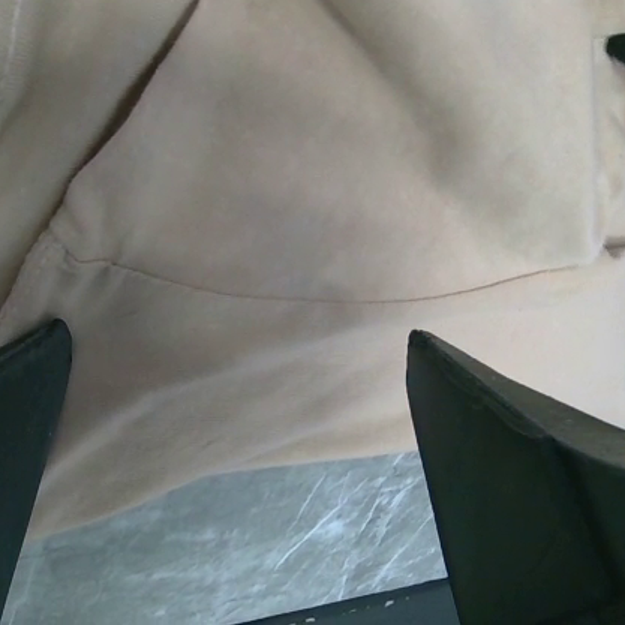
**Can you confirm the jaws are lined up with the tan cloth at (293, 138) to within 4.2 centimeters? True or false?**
True

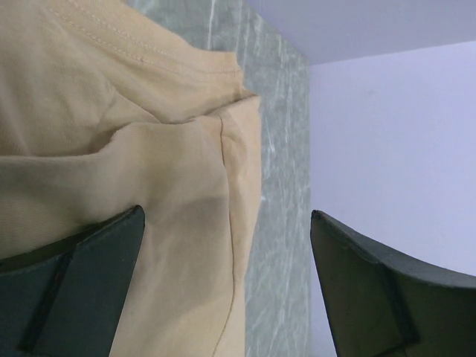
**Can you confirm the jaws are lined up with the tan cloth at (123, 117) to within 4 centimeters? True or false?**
False

